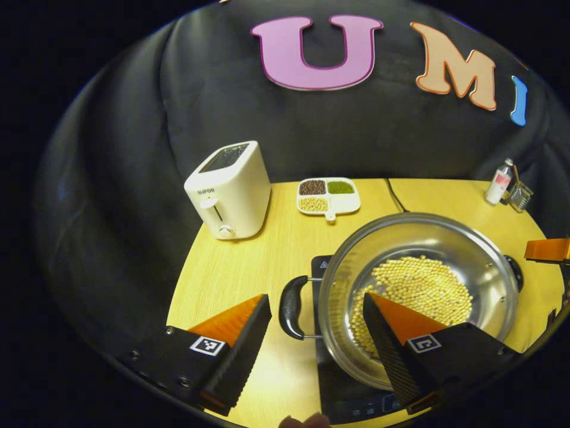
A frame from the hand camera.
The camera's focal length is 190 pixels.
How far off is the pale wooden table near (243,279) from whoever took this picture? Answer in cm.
Approximately 30.5 centimetres
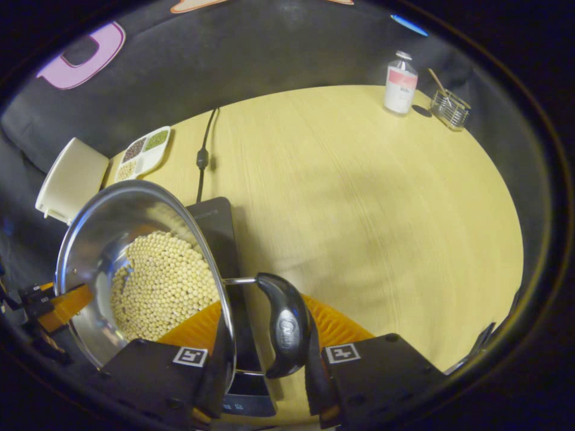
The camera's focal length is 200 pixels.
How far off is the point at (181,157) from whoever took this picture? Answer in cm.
Approximately 30.9 centimetres
